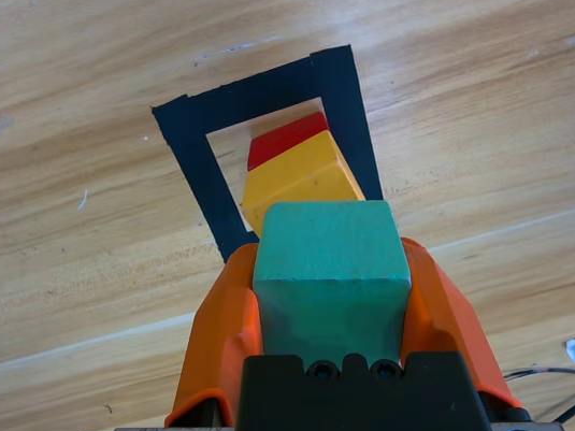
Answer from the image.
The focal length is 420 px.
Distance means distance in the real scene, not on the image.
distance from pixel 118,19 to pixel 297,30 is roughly 0.08 m
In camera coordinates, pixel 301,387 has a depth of 0.07 m.
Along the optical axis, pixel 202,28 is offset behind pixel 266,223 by 0.07 m.
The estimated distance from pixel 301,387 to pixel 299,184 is 0.09 m.
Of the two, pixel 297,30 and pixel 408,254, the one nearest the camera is pixel 408,254.
